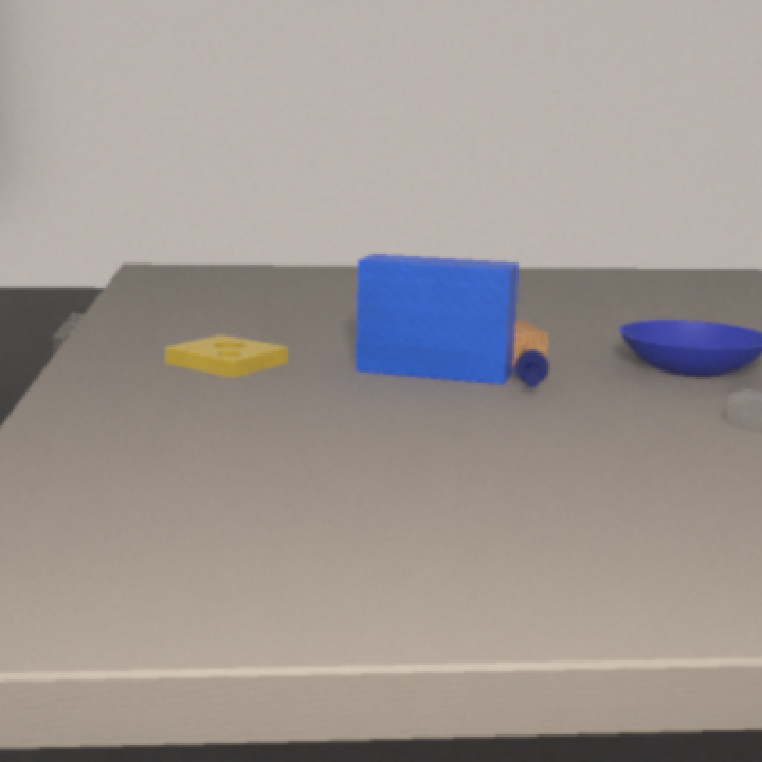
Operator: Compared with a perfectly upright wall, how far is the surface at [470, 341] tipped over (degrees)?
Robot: 0
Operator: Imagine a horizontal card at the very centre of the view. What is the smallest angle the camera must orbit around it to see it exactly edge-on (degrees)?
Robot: 14
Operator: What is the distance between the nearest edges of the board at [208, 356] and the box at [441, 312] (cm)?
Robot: 6
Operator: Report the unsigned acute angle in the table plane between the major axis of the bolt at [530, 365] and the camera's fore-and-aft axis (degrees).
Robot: 6
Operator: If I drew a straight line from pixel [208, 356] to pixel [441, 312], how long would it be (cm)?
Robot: 17
